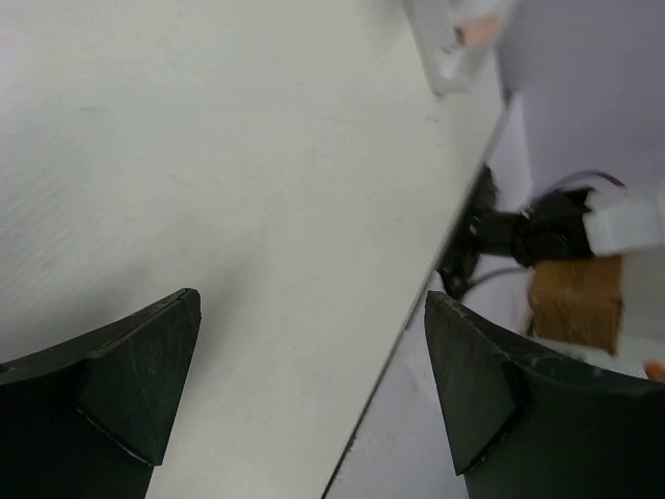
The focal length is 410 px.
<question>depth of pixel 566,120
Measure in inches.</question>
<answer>26.8 in</answer>
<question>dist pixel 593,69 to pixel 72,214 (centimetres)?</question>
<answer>71.4 cm</answer>
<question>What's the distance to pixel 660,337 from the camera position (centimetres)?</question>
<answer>111.8 cm</answer>
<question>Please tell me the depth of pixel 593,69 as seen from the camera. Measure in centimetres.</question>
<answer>60.2 cm</answer>
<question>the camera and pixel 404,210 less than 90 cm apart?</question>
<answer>yes</answer>
